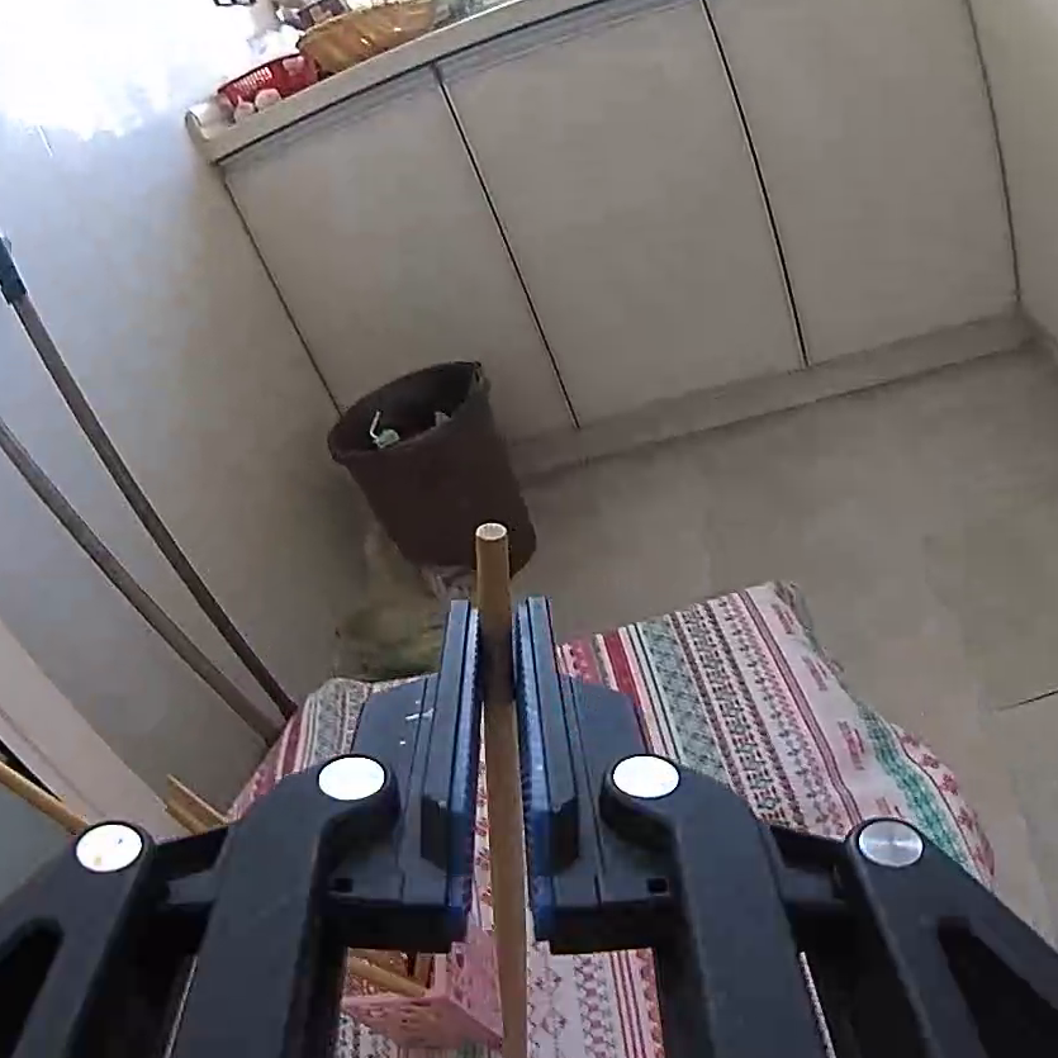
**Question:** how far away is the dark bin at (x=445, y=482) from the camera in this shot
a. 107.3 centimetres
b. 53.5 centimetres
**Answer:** a

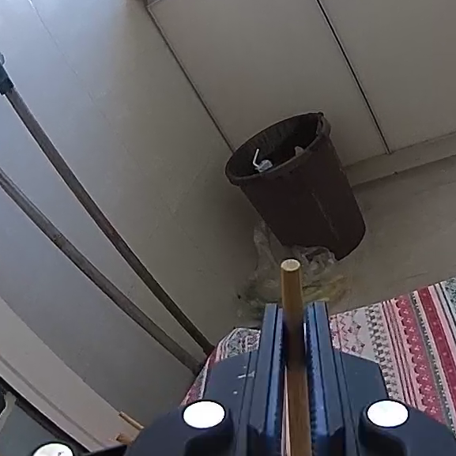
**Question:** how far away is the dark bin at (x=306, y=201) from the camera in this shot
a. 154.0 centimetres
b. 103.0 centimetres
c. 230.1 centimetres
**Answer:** b

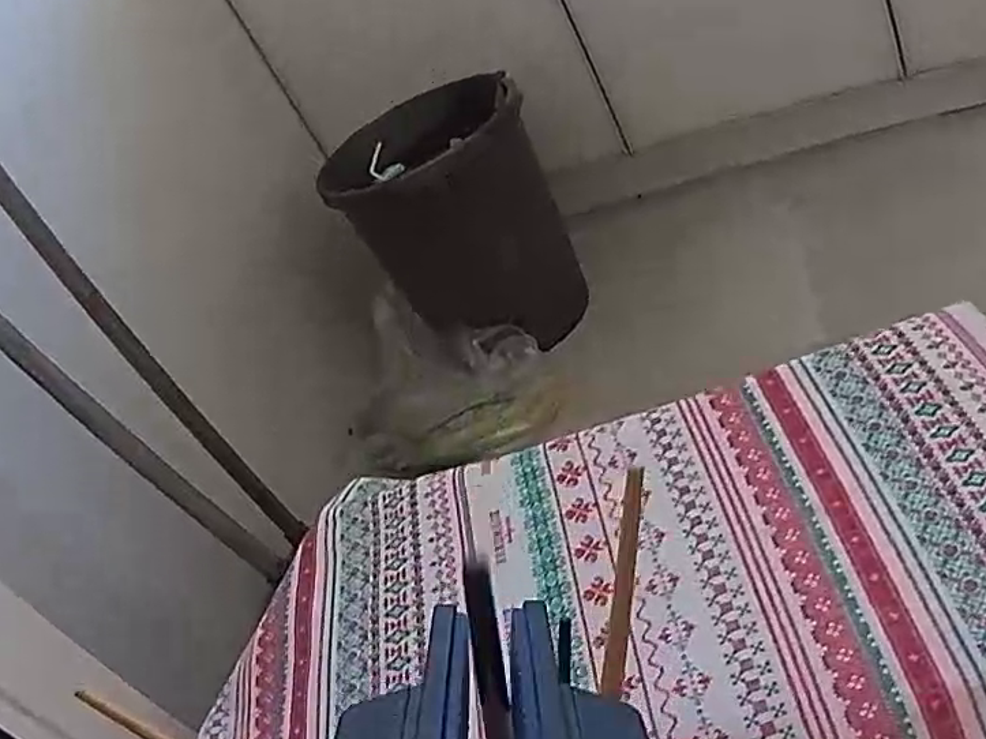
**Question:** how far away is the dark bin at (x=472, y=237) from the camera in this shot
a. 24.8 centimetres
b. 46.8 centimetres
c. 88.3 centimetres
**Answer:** c

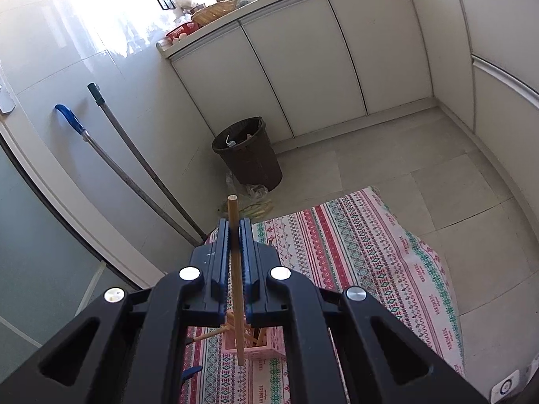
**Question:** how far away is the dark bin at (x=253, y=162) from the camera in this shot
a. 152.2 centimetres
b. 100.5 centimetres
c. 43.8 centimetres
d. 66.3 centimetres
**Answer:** b

